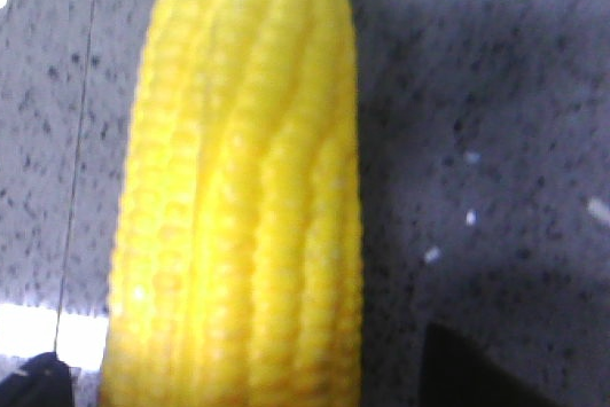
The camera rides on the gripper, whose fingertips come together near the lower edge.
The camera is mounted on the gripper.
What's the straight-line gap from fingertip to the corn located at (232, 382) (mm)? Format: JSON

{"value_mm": 25}

